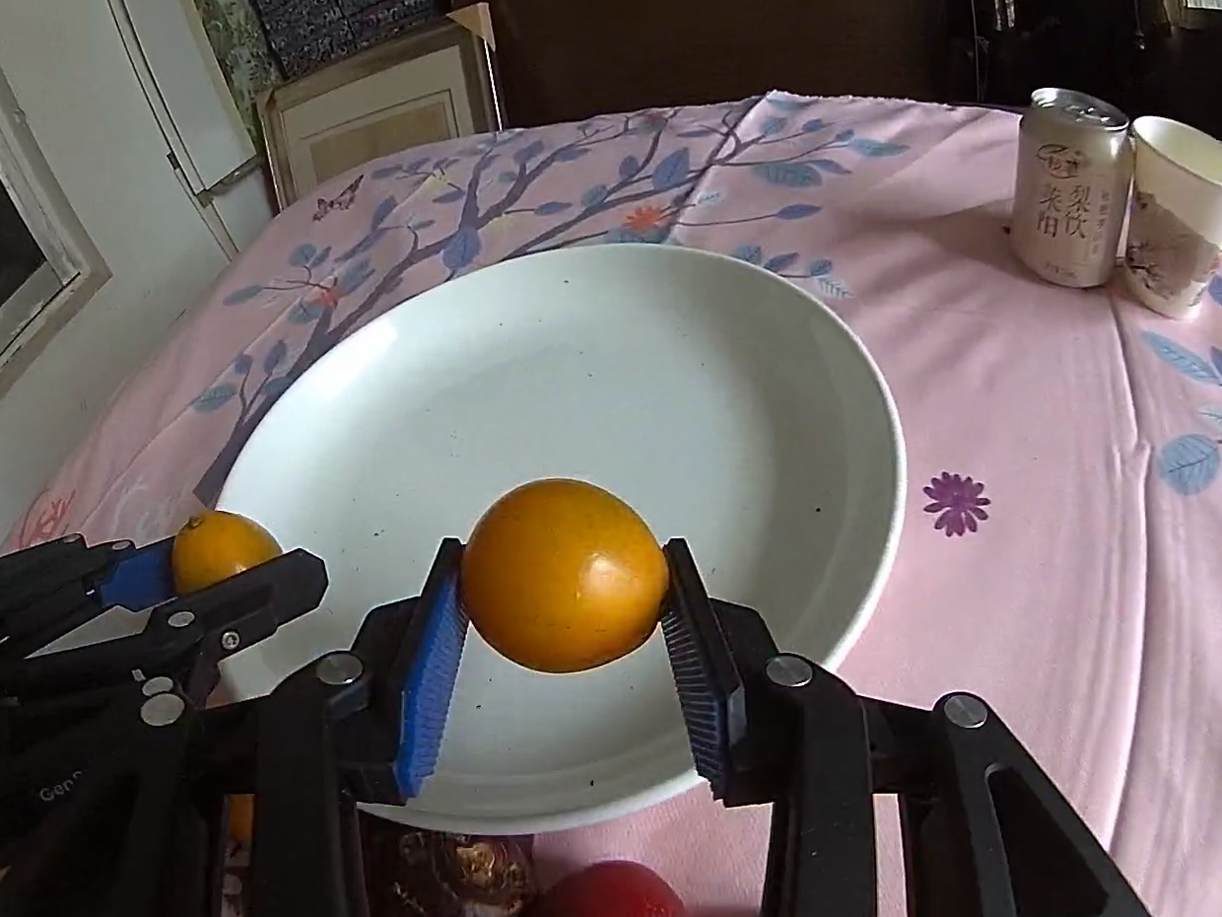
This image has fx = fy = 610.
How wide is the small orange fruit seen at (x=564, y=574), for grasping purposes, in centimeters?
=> Around 3.7 centimeters, I'd say.
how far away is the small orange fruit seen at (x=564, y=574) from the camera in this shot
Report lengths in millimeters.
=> Close to 99 millimeters.
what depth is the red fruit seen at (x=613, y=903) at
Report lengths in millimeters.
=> Roughly 98 millimeters.
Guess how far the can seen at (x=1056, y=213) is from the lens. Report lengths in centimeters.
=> Close to 20.6 centimeters.
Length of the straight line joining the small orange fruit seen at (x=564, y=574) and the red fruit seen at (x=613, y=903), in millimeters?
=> Straight line: 80 millimeters.
